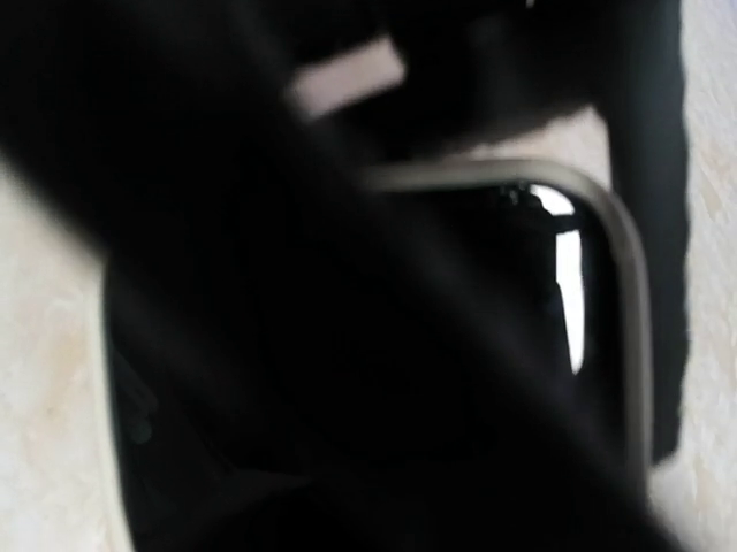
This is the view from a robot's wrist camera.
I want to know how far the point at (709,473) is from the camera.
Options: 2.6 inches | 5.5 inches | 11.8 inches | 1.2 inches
11.8 inches
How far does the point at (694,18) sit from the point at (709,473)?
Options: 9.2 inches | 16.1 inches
16.1 inches
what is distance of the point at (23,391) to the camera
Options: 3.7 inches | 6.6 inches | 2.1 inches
6.6 inches
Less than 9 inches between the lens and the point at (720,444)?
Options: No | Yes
No
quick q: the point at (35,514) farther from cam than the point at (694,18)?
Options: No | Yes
No
